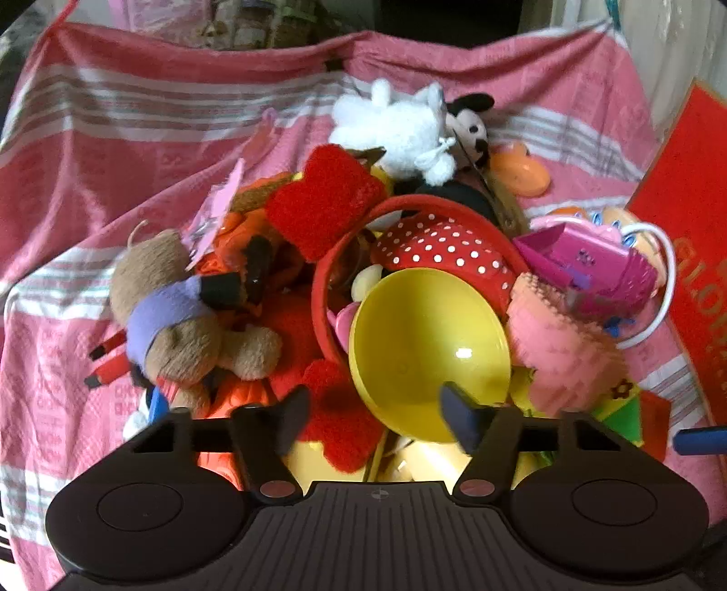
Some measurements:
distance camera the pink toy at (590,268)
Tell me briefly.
The camera is 25.6 centimeters from the pink toy at (590,268).
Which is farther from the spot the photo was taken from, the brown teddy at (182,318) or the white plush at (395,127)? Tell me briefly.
The white plush.
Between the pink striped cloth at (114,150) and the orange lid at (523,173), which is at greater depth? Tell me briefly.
I'd go with the orange lid.
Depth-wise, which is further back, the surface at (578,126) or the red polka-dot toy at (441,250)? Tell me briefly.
I'd go with the surface at (578,126).
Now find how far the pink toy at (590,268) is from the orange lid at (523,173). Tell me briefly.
About 23.8 centimeters apart.
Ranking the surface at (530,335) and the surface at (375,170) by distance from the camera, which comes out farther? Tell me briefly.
The farther one is the surface at (375,170).
